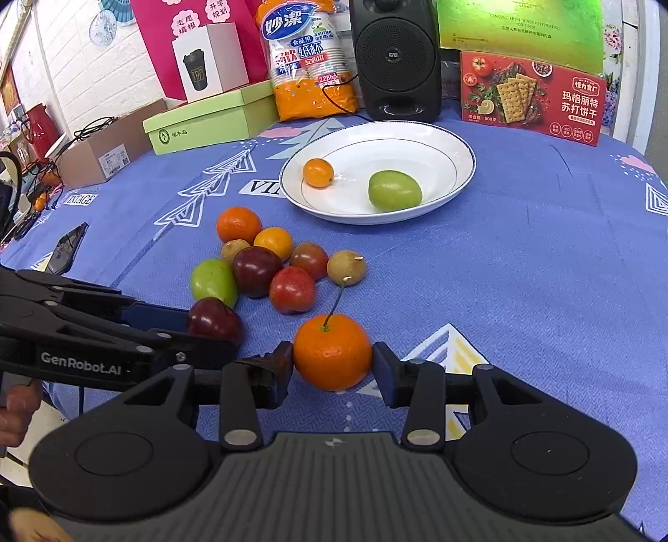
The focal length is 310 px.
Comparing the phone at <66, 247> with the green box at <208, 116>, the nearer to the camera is the phone.
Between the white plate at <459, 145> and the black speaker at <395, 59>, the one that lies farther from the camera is the black speaker.
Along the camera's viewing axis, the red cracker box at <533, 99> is 32 cm out.
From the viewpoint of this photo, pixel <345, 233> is 26 cm away.
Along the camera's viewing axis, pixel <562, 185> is 26 cm out.
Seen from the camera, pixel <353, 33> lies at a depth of 35 cm.
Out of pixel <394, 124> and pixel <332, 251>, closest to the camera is pixel <332, 251>.
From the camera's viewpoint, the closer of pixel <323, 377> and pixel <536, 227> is pixel <323, 377>.
